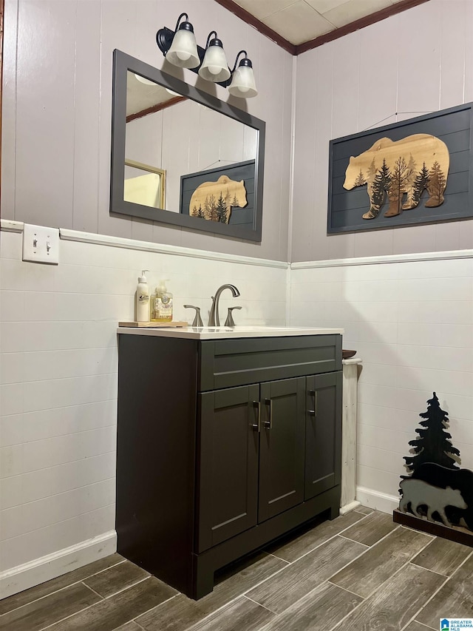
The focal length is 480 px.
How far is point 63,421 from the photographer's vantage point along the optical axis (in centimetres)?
182

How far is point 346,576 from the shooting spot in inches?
70.9

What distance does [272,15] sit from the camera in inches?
103

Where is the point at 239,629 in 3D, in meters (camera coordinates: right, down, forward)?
(0.01, 0.97, 1.49)

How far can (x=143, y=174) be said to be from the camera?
210 cm

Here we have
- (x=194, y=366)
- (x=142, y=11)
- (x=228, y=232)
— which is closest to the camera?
(x=194, y=366)

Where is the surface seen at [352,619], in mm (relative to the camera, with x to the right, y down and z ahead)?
(375, 978, 1553)

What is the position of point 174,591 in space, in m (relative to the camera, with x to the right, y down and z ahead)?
(-0.22, 0.97, 1.70)

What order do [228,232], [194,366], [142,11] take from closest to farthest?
[194,366]
[142,11]
[228,232]

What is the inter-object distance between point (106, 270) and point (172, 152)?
673 millimetres

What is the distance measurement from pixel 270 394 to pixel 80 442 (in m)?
0.77

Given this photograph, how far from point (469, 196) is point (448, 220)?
0.14 m

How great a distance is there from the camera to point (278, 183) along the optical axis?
285 cm

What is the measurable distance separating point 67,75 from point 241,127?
1.00 meters

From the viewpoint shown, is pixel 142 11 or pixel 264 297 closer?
pixel 142 11

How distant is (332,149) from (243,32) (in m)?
0.78

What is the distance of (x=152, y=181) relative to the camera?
2137 millimetres

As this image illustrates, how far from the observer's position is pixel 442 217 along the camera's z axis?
7.57 feet

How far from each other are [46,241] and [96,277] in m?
0.24

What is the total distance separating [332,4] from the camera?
8.21 ft

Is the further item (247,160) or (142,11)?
(247,160)

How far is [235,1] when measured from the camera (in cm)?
249

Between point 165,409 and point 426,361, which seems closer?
point 165,409
